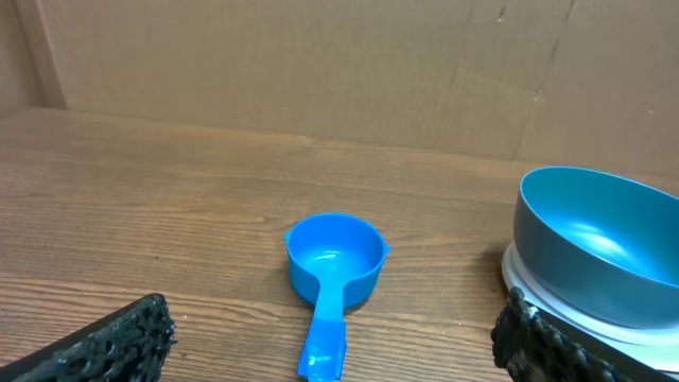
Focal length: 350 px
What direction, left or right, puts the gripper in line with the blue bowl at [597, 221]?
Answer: right
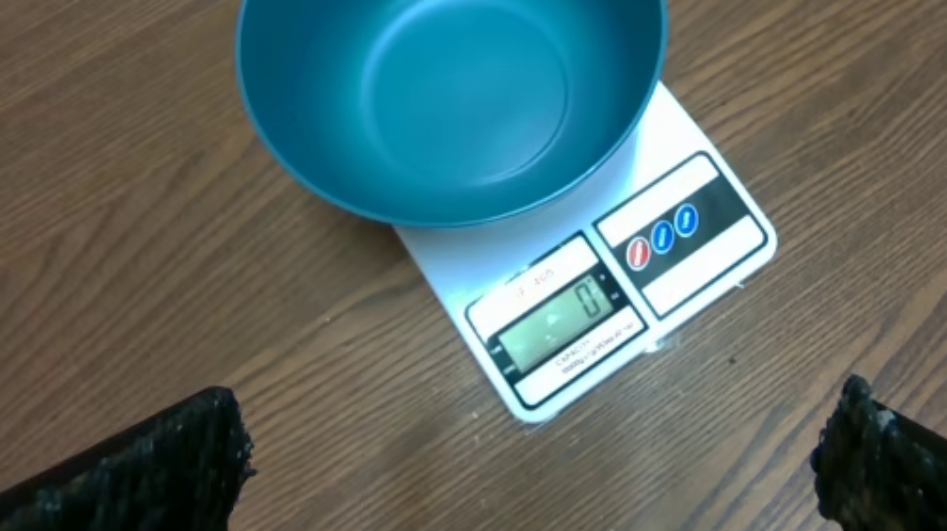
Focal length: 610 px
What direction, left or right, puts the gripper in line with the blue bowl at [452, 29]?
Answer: left
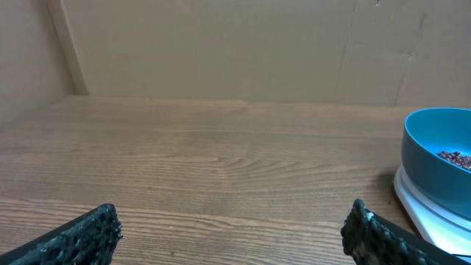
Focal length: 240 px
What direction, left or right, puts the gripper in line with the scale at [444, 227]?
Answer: right
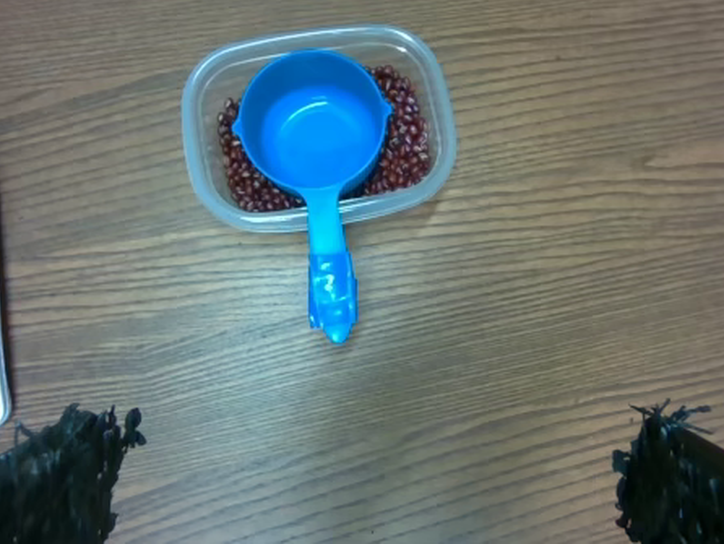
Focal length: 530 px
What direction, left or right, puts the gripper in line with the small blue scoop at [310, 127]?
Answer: left
